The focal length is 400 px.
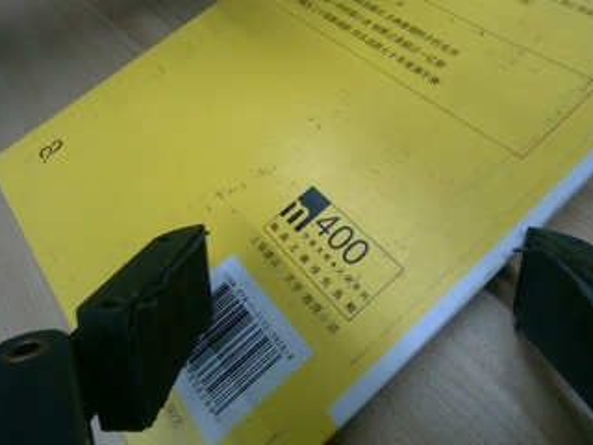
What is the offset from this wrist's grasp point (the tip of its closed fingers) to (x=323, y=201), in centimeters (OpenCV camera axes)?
(-0.9, -1.5, 1.0)

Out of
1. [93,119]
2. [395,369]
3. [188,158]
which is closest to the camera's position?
[395,369]

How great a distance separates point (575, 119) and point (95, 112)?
0.614 ft

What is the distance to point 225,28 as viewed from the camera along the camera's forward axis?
18.6 centimetres

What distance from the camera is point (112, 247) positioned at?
0.450ft

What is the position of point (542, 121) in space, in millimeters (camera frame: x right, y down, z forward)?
(73, -30, 114)

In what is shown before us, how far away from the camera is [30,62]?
0.714ft

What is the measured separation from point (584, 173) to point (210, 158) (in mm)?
122

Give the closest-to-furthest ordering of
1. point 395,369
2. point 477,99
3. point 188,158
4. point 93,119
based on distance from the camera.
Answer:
point 395,369
point 477,99
point 188,158
point 93,119

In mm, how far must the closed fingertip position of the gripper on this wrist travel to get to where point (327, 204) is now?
19

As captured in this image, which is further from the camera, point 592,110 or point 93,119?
point 93,119

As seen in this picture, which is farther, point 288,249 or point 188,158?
point 188,158

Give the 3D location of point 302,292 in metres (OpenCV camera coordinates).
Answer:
(0.002, 0.020, 0.116)

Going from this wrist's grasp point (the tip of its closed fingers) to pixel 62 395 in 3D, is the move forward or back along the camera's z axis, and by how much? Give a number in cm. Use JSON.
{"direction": "back", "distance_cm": 5.7}

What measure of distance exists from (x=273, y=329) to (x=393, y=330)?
0.113 ft

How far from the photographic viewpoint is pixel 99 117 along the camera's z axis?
0.179 meters

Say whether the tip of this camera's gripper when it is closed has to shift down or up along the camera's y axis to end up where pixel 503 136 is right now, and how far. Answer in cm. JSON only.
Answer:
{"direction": "up", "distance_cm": 3.4}

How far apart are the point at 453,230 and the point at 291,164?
0.188 feet

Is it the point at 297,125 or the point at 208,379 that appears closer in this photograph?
the point at 208,379

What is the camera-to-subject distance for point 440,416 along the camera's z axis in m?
0.101

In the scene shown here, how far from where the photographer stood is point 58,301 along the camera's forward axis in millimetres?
131

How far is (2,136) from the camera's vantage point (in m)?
0.193

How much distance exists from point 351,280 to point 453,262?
27 millimetres

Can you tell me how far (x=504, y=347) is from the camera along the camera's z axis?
10.3 centimetres

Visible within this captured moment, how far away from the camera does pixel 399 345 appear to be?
10.6cm

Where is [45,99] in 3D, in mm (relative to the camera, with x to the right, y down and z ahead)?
(-118, -58, 199)

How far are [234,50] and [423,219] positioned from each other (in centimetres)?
11.9
